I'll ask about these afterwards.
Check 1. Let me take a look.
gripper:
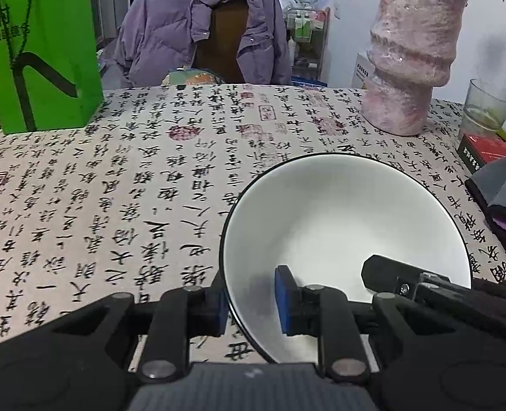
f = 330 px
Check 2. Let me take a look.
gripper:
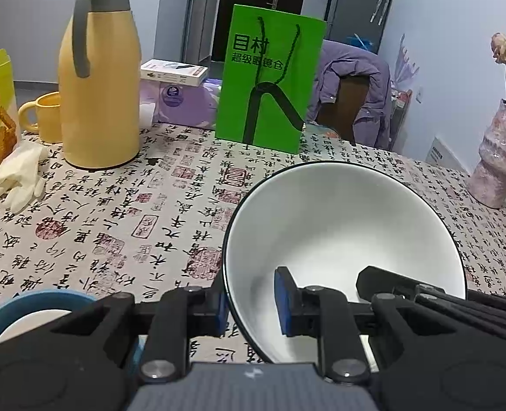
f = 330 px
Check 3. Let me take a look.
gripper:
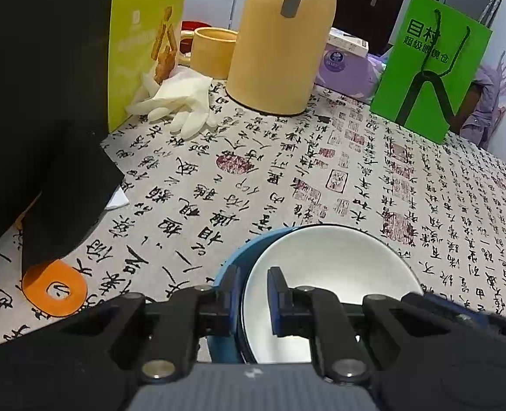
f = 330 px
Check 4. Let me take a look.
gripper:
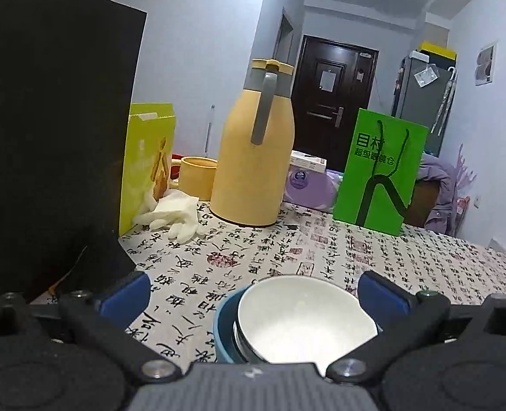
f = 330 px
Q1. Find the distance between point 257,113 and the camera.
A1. 53.9 cm, roughly.

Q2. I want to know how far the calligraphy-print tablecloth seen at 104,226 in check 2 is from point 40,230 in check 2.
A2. The distance is about 9.4 cm.

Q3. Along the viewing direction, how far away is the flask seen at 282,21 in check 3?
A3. Depth: 40.5 cm.

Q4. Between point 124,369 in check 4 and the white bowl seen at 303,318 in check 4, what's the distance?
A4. Around 24.1 cm.

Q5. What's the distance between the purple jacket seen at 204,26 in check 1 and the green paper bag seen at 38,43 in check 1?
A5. roughly 72.9 cm

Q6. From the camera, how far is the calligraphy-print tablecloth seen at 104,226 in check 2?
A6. It's 39.5 cm away.

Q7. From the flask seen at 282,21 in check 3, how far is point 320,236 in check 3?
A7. My estimate is 34.7 cm.

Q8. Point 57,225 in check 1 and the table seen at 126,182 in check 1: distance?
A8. Just about 9.7 cm.

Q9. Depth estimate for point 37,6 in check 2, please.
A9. Depth: 227.4 cm.

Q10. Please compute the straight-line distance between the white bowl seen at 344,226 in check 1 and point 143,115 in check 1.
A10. Looks like 40.8 cm.

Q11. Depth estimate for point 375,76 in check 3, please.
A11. It's 61.4 cm away.

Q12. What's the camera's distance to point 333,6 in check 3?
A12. Around 42.2 cm.

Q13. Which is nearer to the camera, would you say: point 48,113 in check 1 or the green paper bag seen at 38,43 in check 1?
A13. The green paper bag seen at 38,43 in check 1 is nearer the lens.

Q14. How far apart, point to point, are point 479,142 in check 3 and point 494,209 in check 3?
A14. I get 89.4 cm.

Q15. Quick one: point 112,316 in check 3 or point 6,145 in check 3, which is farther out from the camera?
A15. That would be point 6,145 in check 3.

